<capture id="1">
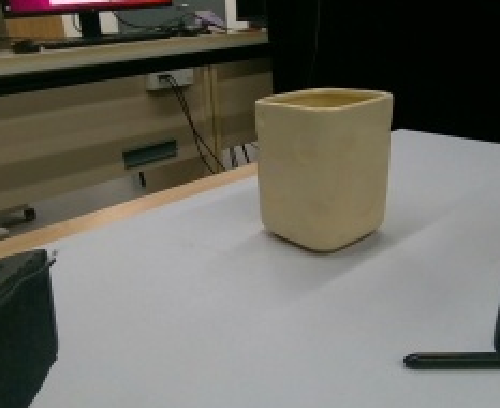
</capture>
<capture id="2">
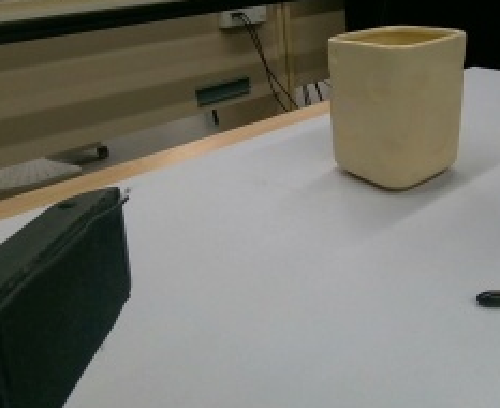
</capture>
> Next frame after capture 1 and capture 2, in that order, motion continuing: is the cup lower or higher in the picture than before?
higher
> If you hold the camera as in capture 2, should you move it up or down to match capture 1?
up
